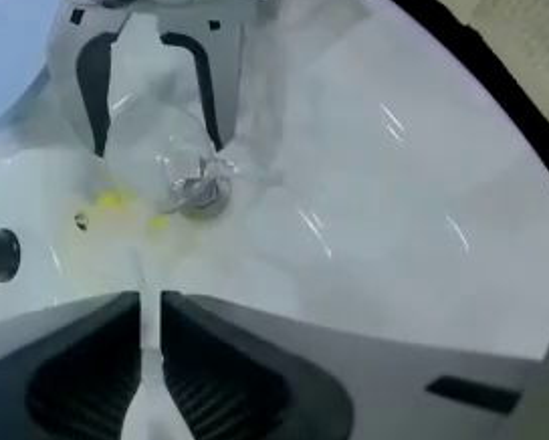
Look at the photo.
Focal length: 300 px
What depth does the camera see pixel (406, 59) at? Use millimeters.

Roughly 176 mm from the viewpoint.

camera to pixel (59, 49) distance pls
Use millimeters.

About 117 mm.

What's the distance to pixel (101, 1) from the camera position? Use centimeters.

Roughly 9.2 cm.

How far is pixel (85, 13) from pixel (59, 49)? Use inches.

Best guess: 1.1 in.

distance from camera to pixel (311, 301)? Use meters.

Close to 0.225 m.

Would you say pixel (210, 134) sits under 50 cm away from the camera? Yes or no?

Yes

